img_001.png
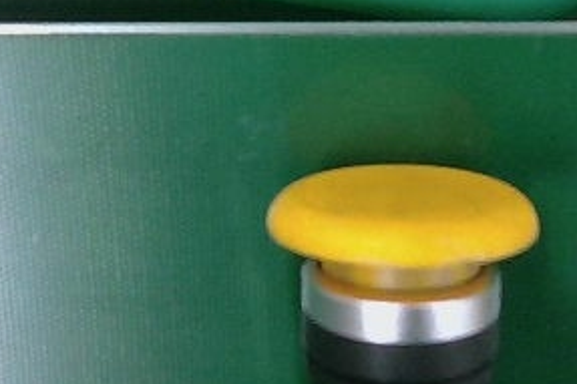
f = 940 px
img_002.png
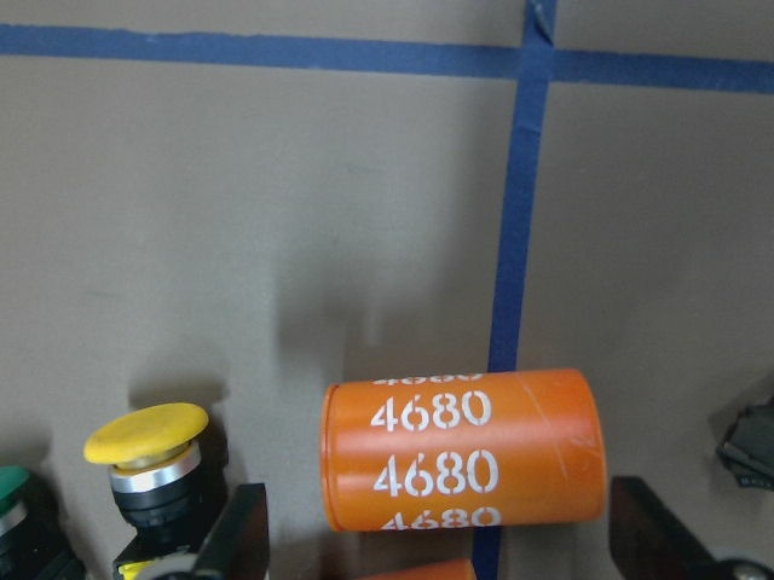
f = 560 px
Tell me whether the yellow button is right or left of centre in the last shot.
Left
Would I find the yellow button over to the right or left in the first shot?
Right
